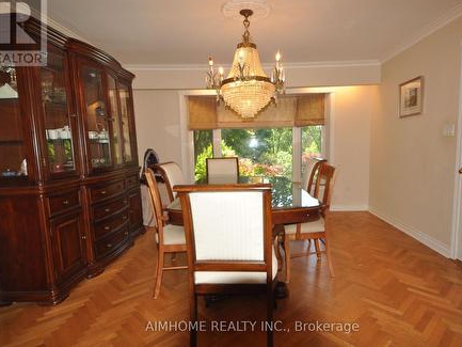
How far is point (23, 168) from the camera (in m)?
1.827
